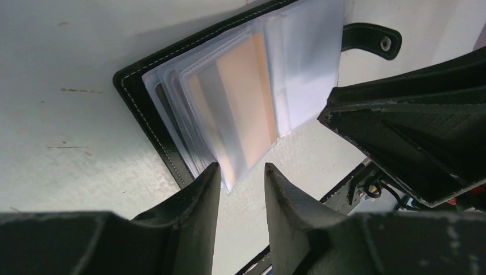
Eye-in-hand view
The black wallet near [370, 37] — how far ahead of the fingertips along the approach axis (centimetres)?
9.1
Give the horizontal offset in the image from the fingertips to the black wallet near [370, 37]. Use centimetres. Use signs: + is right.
9.5
